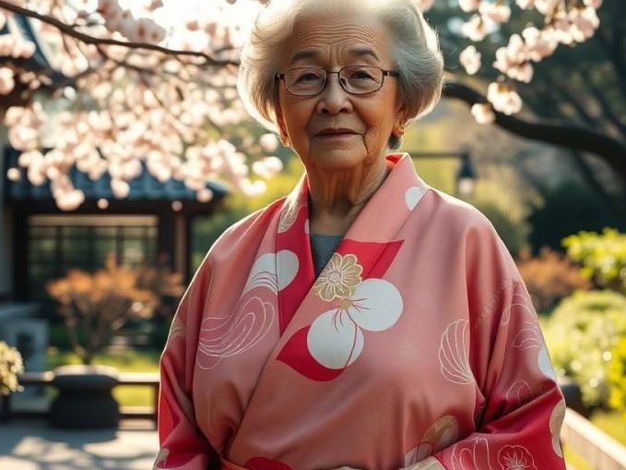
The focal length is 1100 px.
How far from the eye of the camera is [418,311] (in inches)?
81.2

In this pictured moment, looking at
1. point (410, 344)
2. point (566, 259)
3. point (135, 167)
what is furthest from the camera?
point (566, 259)

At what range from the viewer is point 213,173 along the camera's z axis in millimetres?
9238

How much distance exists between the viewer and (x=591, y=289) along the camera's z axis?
26.1 meters

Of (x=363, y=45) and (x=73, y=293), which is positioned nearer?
(x=363, y=45)

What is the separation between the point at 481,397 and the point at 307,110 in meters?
0.66

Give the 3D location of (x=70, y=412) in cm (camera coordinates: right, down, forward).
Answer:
(-219, 160, 999)

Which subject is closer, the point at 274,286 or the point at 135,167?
the point at 274,286

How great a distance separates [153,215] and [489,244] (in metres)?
16.2

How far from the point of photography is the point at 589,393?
34.1 ft

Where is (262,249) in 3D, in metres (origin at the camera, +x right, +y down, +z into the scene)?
(-0.11, 0.03, 2.30)

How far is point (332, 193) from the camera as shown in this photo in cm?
230

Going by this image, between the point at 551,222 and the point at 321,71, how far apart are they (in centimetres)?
2721

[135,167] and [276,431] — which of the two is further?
[135,167]

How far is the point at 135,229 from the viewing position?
18.6 metres

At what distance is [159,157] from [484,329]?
7.18 m

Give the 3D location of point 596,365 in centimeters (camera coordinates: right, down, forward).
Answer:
(279, 128, 1081)

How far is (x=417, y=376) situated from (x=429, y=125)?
65528mm

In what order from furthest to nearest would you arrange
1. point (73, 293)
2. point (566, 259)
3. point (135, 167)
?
point (566, 259) > point (73, 293) > point (135, 167)

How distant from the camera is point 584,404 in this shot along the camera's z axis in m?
8.99

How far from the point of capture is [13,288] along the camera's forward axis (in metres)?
16.9

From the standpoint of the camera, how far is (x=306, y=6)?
7.23 feet

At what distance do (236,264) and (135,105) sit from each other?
19.9 ft
